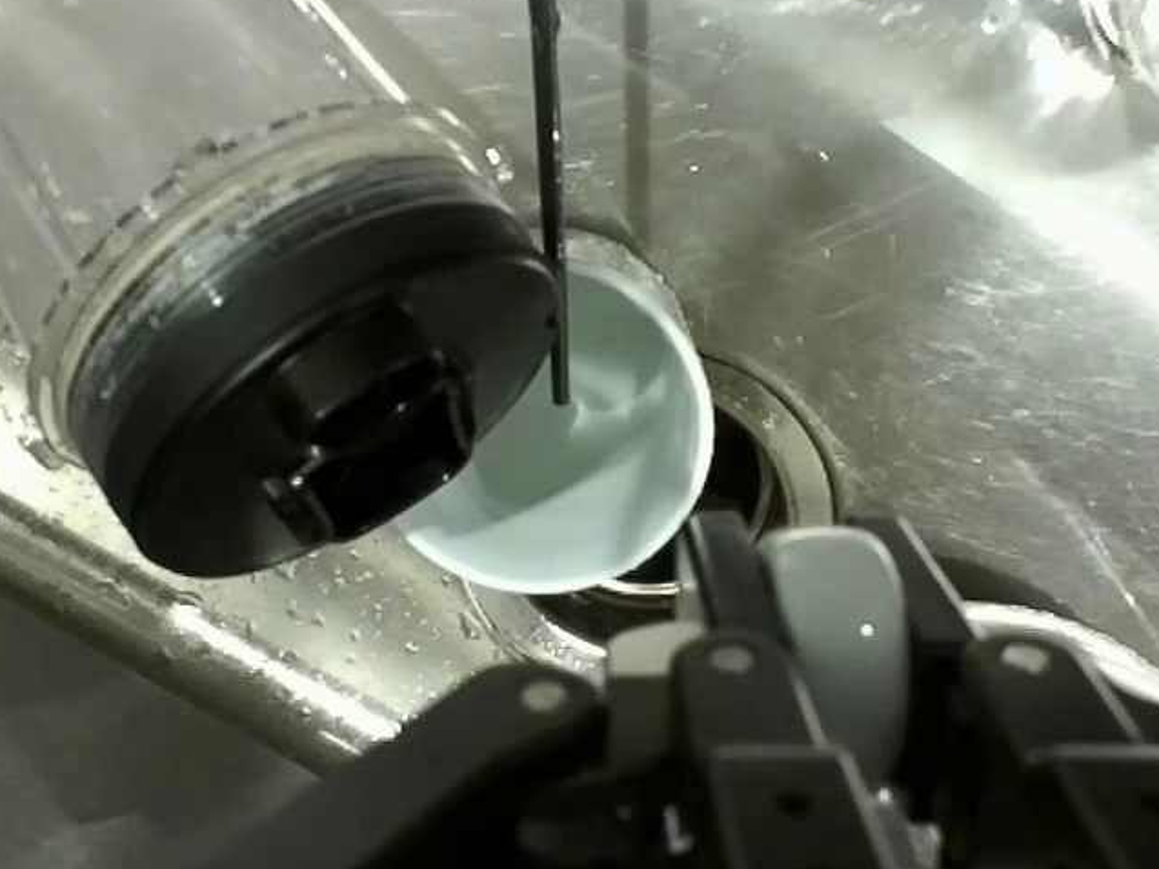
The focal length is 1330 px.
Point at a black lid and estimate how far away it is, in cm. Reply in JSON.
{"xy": [288, 397], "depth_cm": 22.3}
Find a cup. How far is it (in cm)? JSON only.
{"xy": [570, 497], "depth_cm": 37.0}
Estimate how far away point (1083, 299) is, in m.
0.368
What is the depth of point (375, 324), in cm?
22.7
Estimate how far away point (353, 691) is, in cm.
43.2
